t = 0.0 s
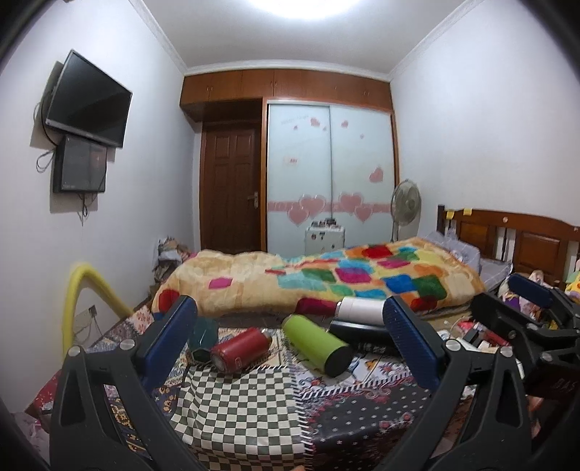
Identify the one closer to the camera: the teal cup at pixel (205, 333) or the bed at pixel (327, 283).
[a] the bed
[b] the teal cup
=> [b] the teal cup
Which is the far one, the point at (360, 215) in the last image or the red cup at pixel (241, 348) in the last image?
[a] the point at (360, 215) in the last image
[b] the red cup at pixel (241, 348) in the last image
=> [a] the point at (360, 215) in the last image
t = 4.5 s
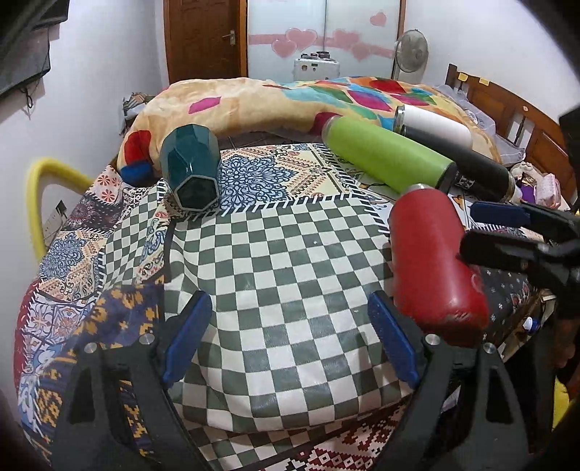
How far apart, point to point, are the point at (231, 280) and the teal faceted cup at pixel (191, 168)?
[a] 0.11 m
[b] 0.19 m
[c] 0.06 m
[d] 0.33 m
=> [a] 0.11 m
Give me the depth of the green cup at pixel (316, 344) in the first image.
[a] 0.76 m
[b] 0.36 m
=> [b] 0.36 m
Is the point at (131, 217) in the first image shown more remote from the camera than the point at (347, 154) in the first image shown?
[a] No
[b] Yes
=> [a] No
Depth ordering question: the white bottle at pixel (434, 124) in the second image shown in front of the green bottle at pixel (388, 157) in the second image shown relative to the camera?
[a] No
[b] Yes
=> [a] No
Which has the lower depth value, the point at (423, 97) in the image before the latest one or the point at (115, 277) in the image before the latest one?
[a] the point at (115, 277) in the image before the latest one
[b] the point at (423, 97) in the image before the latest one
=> [a] the point at (115, 277) in the image before the latest one
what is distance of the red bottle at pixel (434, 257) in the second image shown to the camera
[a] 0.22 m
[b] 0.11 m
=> [b] 0.11 m
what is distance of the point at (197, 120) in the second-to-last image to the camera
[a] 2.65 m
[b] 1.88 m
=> [a] 2.65 m
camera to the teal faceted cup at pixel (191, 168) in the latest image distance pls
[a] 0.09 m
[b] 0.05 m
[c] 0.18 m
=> [c] 0.18 m
